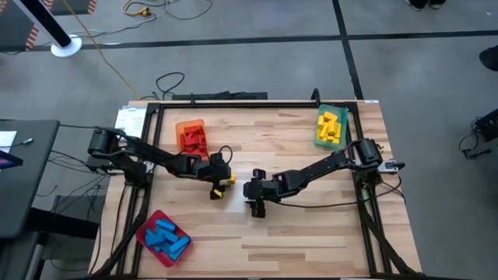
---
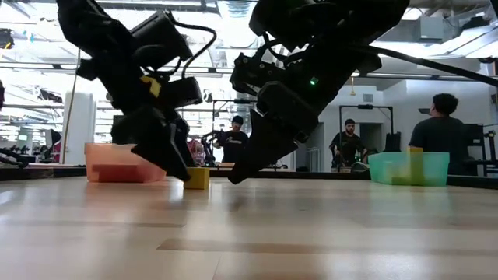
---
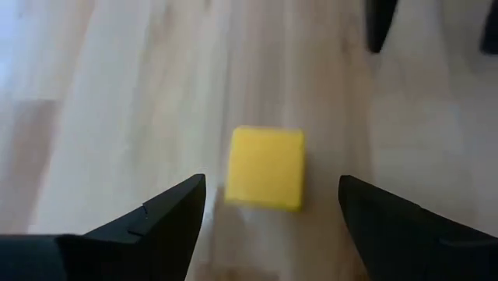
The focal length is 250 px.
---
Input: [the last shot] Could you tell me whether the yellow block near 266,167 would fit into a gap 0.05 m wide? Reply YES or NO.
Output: YES
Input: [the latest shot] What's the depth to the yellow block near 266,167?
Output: 0.098 m
